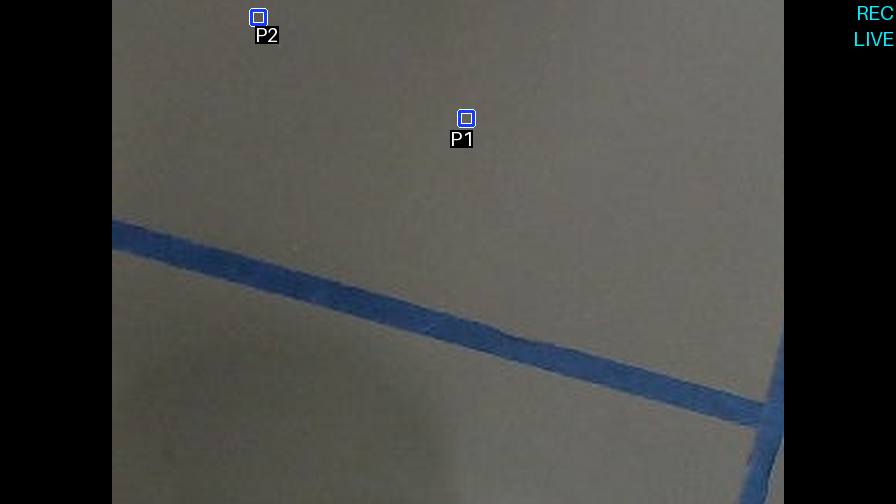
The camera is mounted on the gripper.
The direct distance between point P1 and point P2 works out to 7.9 centimeters.
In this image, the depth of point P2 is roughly 37.5 centimeters.
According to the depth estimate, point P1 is 37.6 centimeters from the camera.
